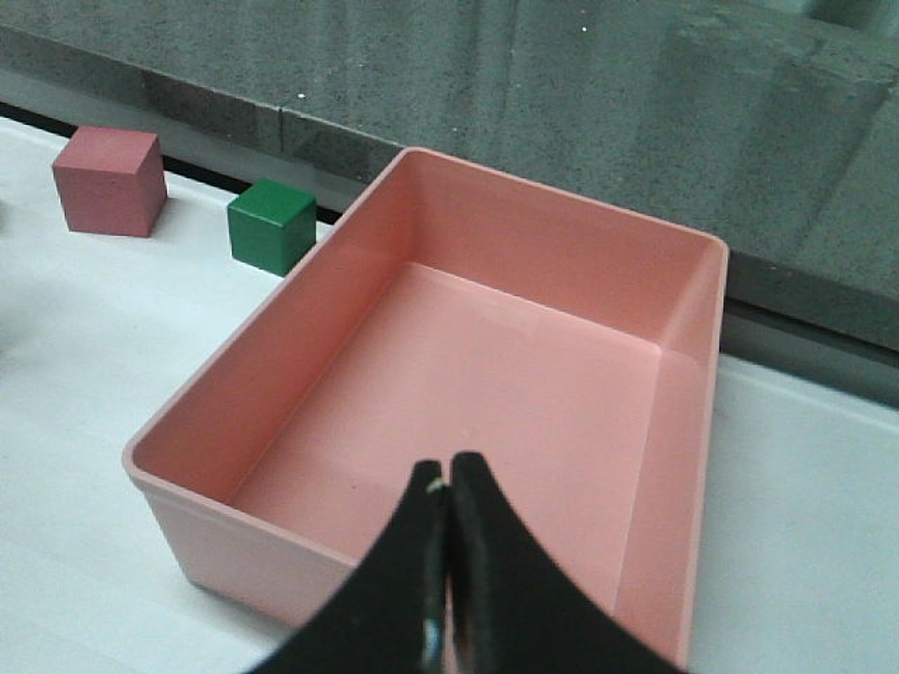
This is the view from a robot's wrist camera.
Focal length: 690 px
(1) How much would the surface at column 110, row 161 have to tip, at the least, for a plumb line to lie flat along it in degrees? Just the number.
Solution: 87
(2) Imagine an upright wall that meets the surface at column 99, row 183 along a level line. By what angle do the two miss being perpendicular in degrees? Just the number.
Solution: 89
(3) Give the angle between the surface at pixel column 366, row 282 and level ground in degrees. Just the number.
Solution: 86
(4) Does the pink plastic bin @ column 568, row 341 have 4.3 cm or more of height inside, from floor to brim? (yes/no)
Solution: Yes.
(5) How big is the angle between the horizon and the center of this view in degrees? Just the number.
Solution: 43
